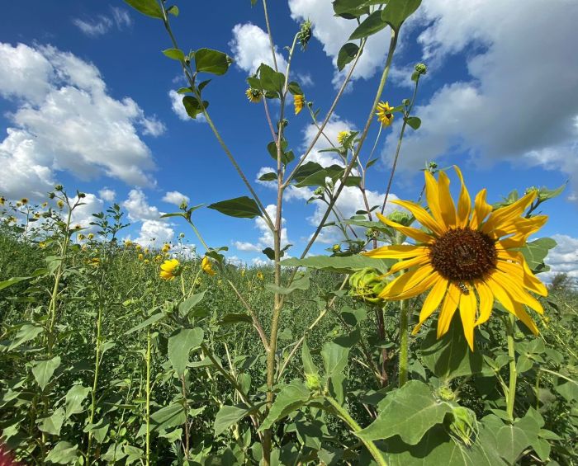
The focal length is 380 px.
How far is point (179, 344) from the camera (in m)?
0.22
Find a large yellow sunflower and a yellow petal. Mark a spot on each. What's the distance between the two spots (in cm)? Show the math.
Large yellow sunflower: at (465, 257), depth: about 20.6 cm
Yellow petal: at (397, 251), depth: about 20.4 cm
Difference across the image: about 3.8 cm
Depth difference = 20.6 - 20.4 = 0.2 cm
Total distance = sqrt(difference across the image^2 + depth difference^2) = sqrt(3.8^2 + 0.2^2) = 3.8 cm
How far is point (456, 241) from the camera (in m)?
0.21
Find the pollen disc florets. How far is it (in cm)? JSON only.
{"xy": [463, 254], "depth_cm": 20.6}
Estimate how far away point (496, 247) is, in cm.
20.6
